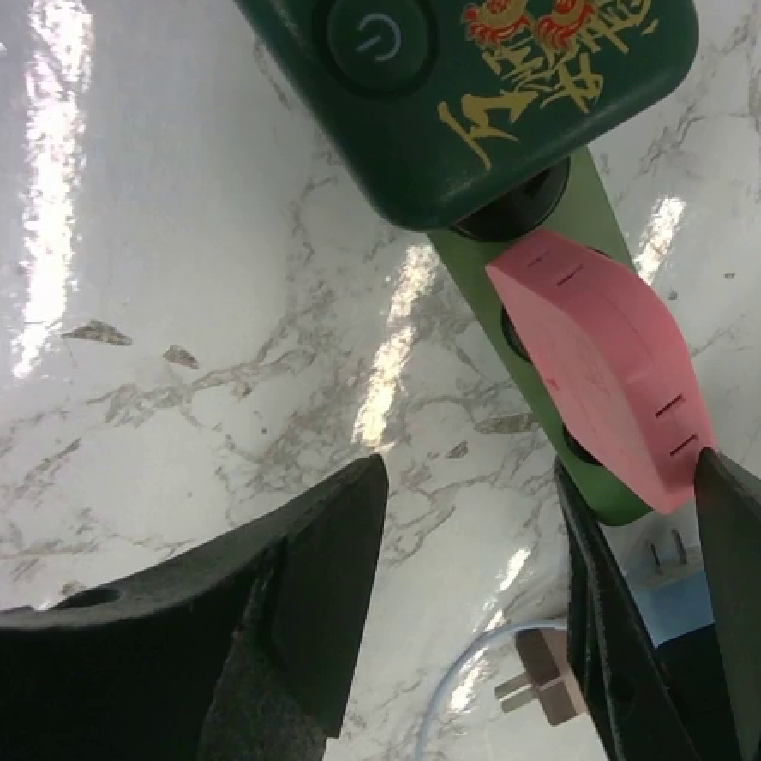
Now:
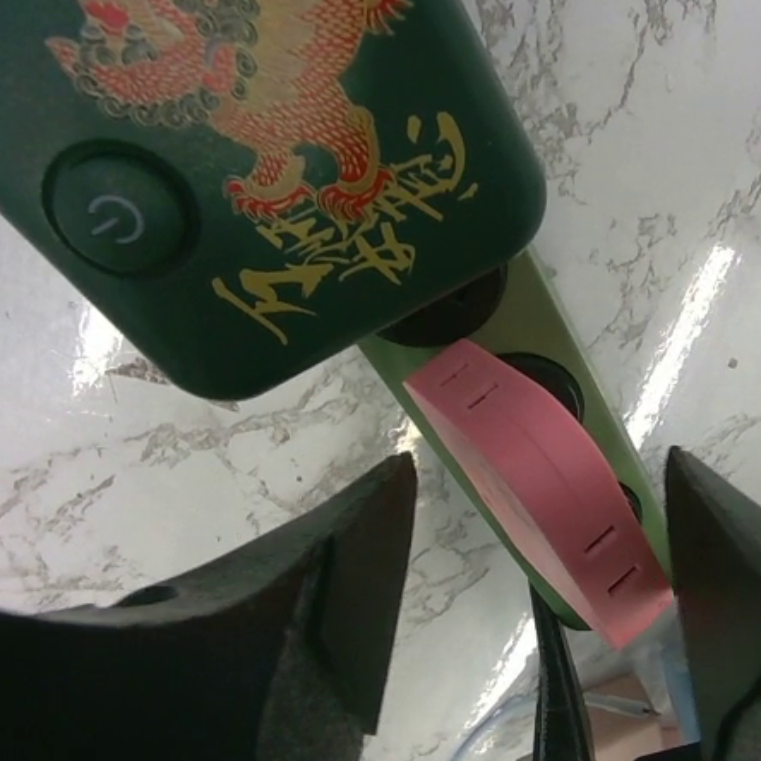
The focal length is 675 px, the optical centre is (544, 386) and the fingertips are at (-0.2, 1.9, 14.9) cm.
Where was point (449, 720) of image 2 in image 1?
[429, 656]
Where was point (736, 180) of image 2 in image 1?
[663, 117]
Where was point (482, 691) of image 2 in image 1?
[458, 627]
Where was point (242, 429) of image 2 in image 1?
[204, 385]
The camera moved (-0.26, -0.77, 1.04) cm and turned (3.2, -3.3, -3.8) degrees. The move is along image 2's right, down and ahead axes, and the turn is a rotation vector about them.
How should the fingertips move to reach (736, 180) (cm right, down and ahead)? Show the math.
In image 1: (663, 117)
Lens distortion: small
Without the rotation = (663, 117) rotated by (-3.2, 3.3, 3.8) degrees = (717, 166)
Shift in x = 717 - 736 = -19 px
Pixels from centre = 717 - 544 = 173 px
Depth = (focal length × move right - pixels from centre × move ahead) / shift = (675 × (-0.26) - 173 × 1.04) / (-19) = (-175.5 - 179.92) / (-19) = -355.42 / (-19) = 18.7 cm
Right of the camera = (x - centre x) × depth / focal length = (736 - 544) × 18.7 / 675 = 5.3 cm
Down from the camera = (y - centre y) × depth / focal length = (180 - 386) × 18.7 / 675 = -5.7 cm
From the fingertips = (right, down, depth) - fingertips = (5.3, -5.7, 18.7) - (-0.2, 1.9, 14.9) = (5.5, -7.6, 3.8) cm
Between the fingers? no
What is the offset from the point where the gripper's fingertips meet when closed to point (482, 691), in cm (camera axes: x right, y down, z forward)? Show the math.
In image 1: (458, 627)
Lens distortion: small, but the parallax is too slight for a reliable depth
Estimated depth ≈ 26.7 cm
Right of the camera = (x - centre x) × depth / focal length = (482 - 544) × 26.7 / 675 = -2.5 cm
Down from the camera = (y - centre y) × depth / focal length = (691 - 386) × 26.7 / 675 = 12.1 cm
From the fingertips = (right, down, depth) - fingertips = (-2.5, 12.1, 26.7) - (-0.2, 1.9, 14.9) = (-2.3, 10.2, 11.8) cm
Between the fingers? no
